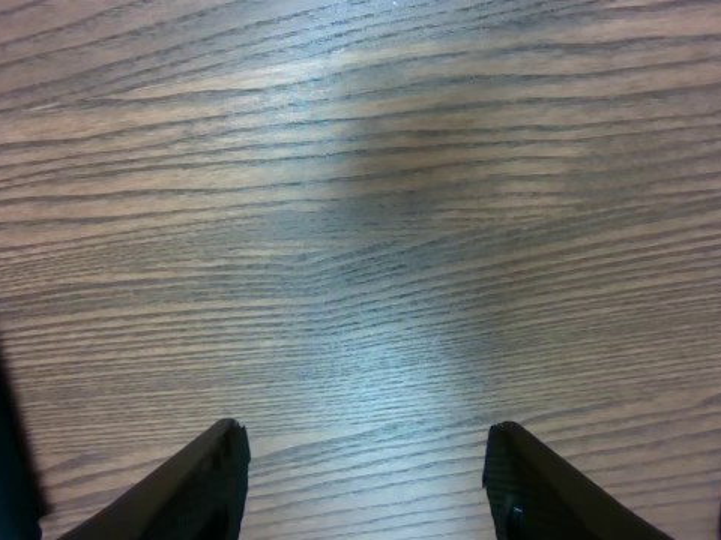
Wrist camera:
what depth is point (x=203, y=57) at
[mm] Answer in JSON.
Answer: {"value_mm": 175}
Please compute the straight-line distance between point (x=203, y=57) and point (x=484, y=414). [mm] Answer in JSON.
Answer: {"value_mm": 191}
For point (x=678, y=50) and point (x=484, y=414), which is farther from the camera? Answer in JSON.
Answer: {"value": "point (x=484, y=414)"}
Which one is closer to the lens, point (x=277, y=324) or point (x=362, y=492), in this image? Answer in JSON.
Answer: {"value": "point (x=277, y=324)"}
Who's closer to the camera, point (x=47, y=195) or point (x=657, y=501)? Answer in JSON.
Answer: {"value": "point (x=47, y=195)"}
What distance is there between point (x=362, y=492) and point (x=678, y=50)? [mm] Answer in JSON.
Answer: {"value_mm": 234}
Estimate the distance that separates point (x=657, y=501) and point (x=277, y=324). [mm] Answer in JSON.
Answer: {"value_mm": 208}
